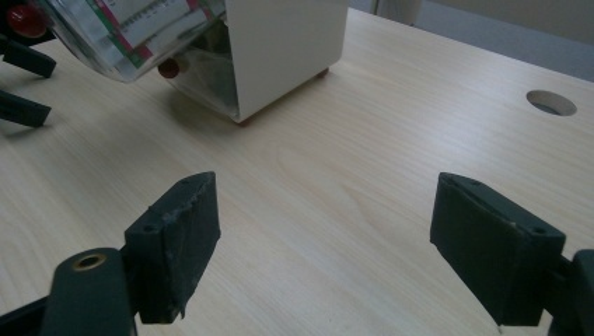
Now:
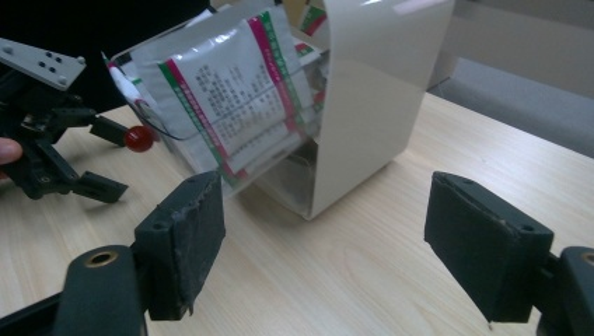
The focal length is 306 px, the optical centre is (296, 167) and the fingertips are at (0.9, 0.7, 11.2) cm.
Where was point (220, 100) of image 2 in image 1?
out of view
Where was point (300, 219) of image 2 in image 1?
[229, 121]
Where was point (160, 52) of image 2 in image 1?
out of view
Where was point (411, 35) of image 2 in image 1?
out of view
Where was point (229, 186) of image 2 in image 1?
[131, 65]
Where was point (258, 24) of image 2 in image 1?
out of view
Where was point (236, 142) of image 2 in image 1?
[125, 7]
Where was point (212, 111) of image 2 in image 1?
out of view
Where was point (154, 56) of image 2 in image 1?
out of view
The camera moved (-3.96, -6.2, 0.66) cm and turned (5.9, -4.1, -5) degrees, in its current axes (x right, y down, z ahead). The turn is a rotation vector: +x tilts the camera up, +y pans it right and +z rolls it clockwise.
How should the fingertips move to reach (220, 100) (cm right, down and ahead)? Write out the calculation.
Match in image 1: out of view, so can't triangulate
Estimated depth ≈ 15.8 cm
Right of the camera = (x - centre x) × depth / focal length = (220 - 296) × 15.8 / 306 = -3.9 cm
Down from the camera = (y - centre y) × depth / focal length = (100 - 167) × 15.8 / 306 = -3.5 cm
Offset = (right, down, depth) - fingertips = (-3.9, -3.5, 15.8) - (0.9, 0.7, 11.2) = (-4.8, -4.2, 4.6) cm
Between the fingers? no
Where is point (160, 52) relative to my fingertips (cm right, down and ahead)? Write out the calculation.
Match in image 1: out of view, so can't triangulate
Estimated depth ≈ 14.1 cm
Right of the camera = (x - centre x) × depth / focal length = (160 - 296) × 14.1 / 306 = -6.3 cm
Down from the camera = (y - centre y) × depth / focal length = (52 - 167) × 14.1 / 306 = -5.3 cm
Offset = (right, down, depth) - fingertips = (-6.3, -5.3, 14.1) - (0.9, 0.7, 11.2) = (-7.2, -6.0, 2.9) cm
Between the fingers? no
